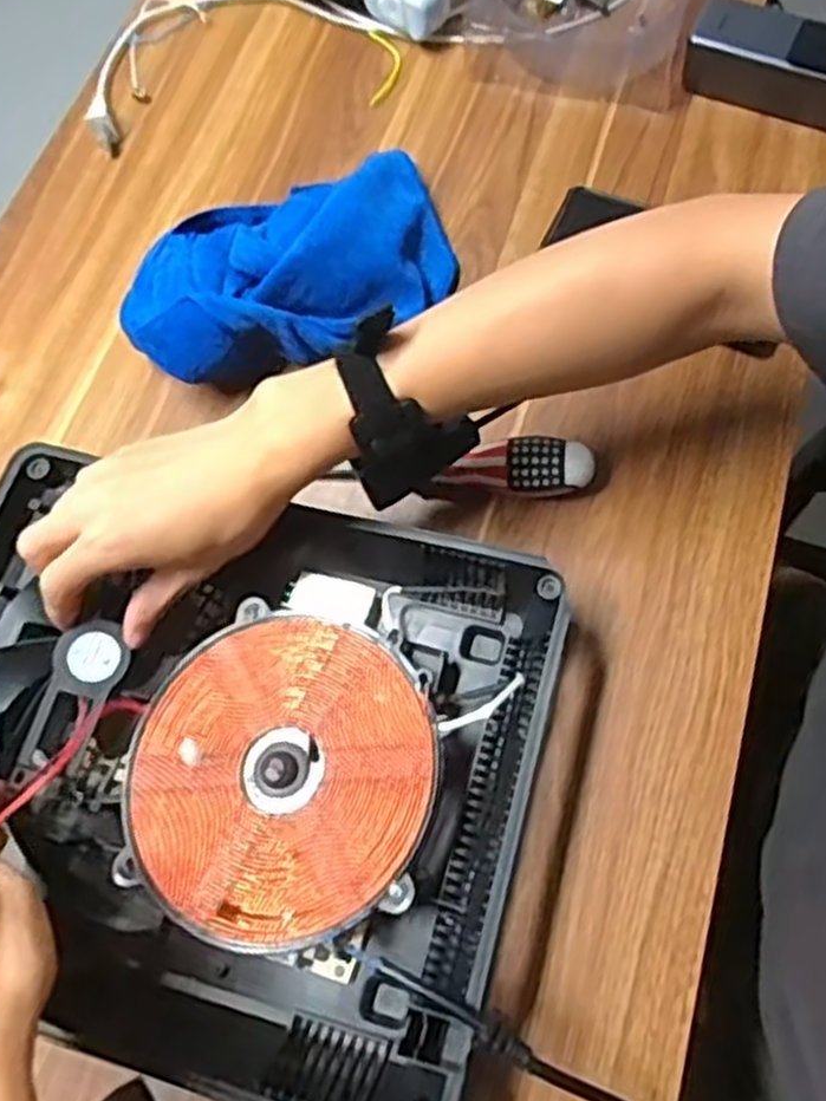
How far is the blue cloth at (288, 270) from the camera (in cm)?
59.6
